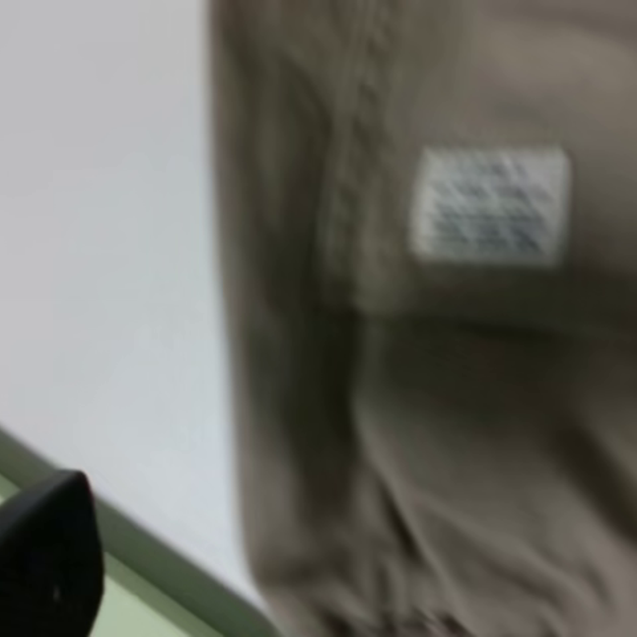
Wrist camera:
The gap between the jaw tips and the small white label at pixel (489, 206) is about 2.8 in.
